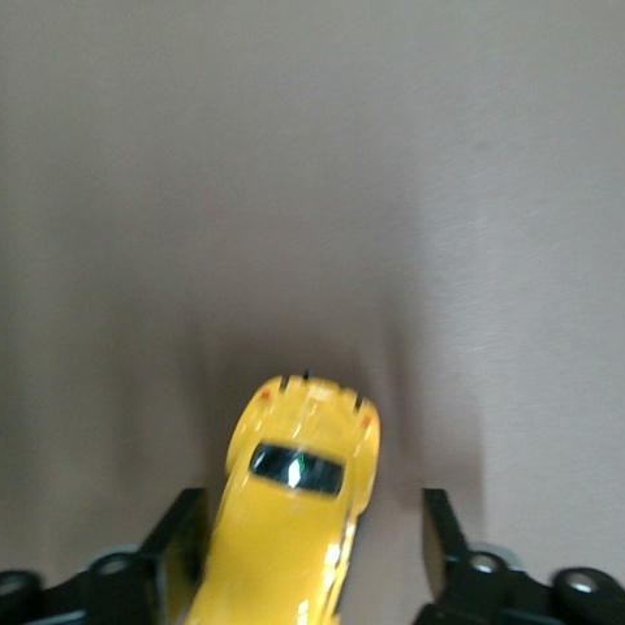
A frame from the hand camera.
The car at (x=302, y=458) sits 3.7 cm from the gripper's fingertips.
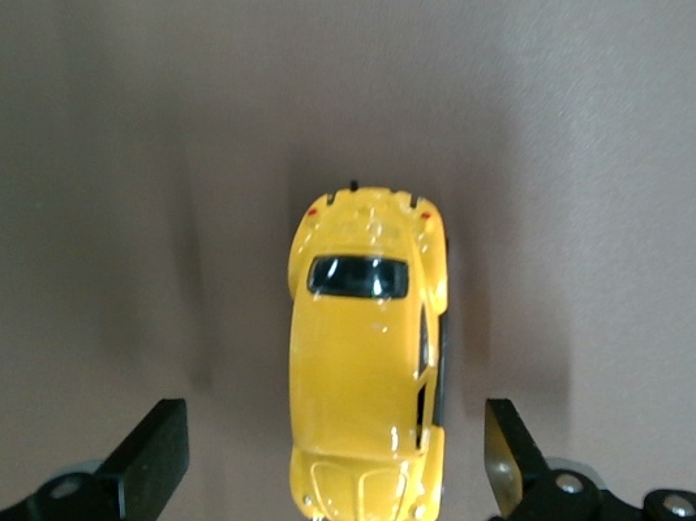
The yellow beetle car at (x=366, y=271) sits 6.2 cm from the gripper's fingertips.
